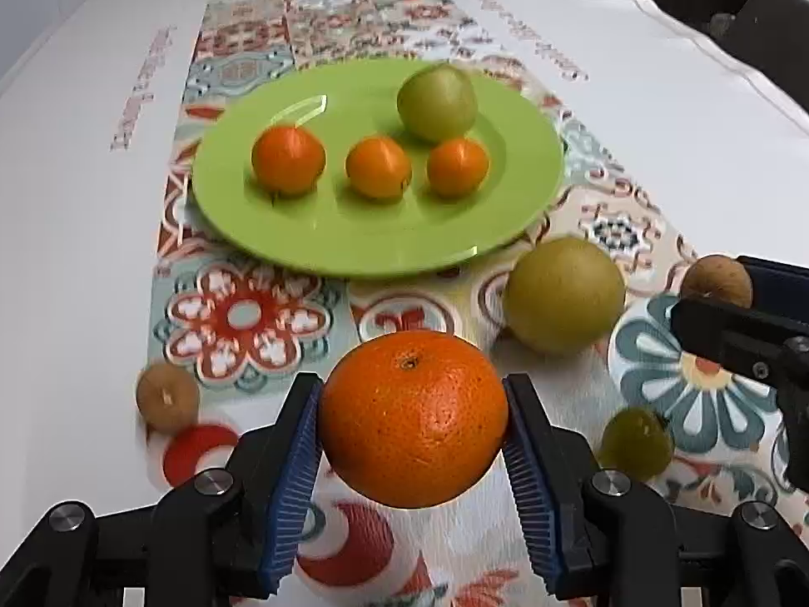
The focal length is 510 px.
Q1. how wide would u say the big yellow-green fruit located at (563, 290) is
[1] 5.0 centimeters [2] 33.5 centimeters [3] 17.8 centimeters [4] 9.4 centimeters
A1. 1

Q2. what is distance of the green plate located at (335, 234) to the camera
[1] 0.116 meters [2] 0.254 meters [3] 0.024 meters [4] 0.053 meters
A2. 2

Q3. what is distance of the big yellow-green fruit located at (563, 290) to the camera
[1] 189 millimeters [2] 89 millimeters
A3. 1

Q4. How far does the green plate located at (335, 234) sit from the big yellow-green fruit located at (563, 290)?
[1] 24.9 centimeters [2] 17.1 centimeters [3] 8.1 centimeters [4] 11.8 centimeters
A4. 4

